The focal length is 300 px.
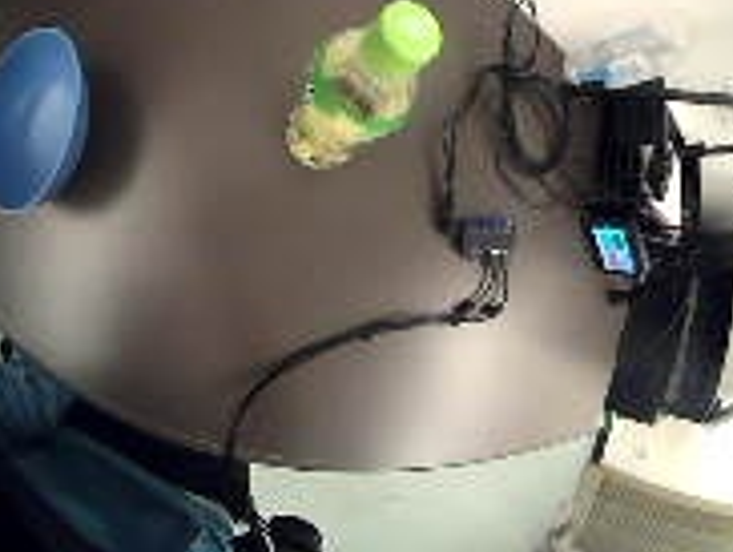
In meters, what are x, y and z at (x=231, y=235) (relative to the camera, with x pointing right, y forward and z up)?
(-0.126, 0.281, 0.031)

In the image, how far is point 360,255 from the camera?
0.327m

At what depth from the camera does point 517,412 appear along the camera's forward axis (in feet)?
1.449

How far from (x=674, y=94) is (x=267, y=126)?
564mm

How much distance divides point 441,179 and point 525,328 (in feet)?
0.860

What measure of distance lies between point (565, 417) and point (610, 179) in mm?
469

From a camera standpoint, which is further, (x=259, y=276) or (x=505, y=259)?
(x=505, y=259)

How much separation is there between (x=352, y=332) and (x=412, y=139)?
0.741 ft

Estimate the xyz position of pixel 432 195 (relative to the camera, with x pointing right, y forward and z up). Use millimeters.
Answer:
(76, 344, 93)

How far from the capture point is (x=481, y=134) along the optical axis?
354mm

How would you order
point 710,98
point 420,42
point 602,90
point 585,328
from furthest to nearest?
point 585,328 → point 602,90 → point 710,98 → point 420,42

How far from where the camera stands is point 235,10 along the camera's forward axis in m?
0.232

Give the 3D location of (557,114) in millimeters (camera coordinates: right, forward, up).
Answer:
(311, 384, 257)

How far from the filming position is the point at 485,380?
1.345 ft

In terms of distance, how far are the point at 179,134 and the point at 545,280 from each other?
507 millimetres

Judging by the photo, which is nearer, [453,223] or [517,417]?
[453,223]

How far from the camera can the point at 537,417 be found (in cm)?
46.1

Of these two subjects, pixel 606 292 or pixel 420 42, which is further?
pixel 606 292

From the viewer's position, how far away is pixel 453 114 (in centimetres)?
33.5

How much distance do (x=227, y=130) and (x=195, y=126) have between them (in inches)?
1.23

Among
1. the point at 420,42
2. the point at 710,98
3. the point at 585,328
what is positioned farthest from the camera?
the point at 585,328

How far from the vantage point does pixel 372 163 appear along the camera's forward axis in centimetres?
31.3

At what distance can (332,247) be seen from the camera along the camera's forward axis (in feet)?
1.034
